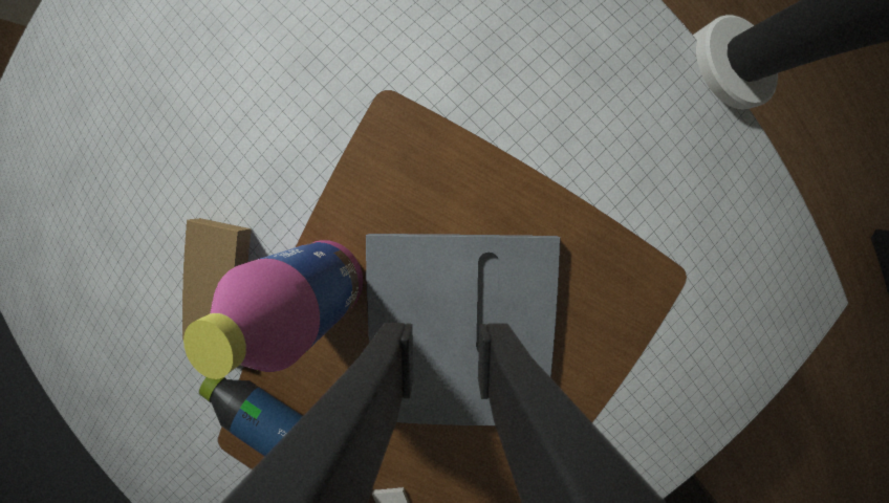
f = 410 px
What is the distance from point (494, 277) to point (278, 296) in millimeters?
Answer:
175
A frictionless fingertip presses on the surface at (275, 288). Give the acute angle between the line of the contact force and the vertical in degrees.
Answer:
60
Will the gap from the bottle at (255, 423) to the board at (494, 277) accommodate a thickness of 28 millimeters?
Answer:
yes
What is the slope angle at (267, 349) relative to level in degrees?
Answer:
60
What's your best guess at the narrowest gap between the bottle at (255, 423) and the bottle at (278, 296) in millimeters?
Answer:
90
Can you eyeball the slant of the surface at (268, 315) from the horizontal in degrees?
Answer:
60
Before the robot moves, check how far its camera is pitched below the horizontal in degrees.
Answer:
82
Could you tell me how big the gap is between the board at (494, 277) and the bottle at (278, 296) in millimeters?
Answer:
6
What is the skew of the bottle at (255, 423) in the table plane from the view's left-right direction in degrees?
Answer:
31
